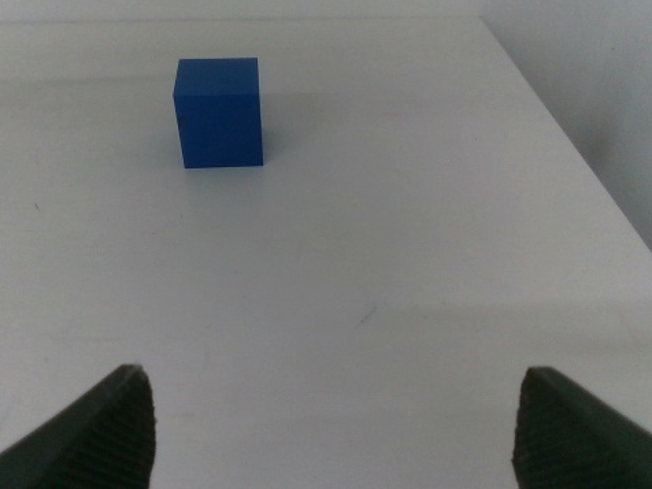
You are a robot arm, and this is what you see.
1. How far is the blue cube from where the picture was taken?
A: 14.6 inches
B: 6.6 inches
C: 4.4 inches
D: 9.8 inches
A
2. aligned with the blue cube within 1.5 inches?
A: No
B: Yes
A
